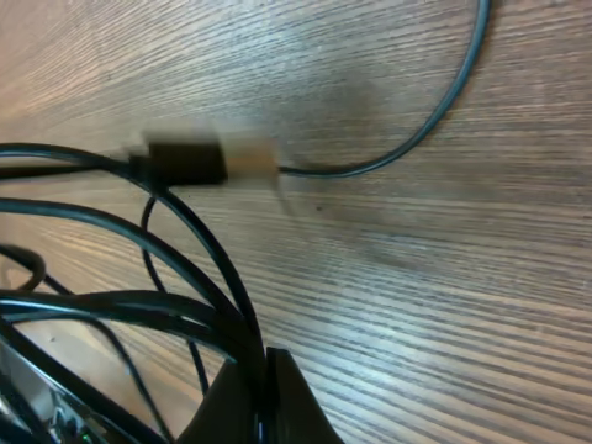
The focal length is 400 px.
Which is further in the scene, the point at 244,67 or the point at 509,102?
the point at 244,67

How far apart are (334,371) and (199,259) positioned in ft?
0.358

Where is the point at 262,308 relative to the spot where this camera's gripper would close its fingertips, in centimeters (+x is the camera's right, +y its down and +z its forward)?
(-1.3, 1.8, 14.5)

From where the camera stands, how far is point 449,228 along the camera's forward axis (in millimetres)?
159

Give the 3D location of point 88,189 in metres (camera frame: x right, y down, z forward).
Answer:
(-0.185, -0.029, 0.340)

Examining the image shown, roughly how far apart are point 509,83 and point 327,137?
74 millimetres

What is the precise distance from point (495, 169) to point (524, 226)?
22 millimetres

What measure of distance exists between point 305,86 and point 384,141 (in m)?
0.046

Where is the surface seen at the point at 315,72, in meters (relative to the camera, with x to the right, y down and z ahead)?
(0.008, -0.067, 0.180)

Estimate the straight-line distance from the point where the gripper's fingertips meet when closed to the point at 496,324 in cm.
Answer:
10.4

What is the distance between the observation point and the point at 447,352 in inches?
6.78

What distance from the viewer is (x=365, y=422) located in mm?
209

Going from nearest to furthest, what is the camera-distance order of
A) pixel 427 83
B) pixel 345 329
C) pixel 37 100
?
pixel 427 83, pixel 345 329, pixel 37 100

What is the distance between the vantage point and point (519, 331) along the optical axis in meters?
0.152

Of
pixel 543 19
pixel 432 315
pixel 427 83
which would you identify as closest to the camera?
pixel 543 19

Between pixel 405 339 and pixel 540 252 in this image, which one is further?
pixel 405 339

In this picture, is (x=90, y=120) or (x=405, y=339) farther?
(x=90, y=120)

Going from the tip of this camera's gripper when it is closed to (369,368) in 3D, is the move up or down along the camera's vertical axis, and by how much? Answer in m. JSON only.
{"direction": "down", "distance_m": 0.037}

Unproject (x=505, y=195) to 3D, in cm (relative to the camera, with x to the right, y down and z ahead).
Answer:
(7.2, -0.9, 14.5)

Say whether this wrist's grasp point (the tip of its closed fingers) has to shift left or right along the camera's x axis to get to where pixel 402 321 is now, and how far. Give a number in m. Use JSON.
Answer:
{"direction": "right", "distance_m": 0.055}

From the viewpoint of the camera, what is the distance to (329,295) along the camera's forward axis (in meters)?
0.204

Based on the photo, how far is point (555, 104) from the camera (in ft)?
0.427

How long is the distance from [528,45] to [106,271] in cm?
36.4

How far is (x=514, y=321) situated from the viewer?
0.152 meters

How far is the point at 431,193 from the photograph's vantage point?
0.161 m

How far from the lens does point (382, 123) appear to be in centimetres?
16.6
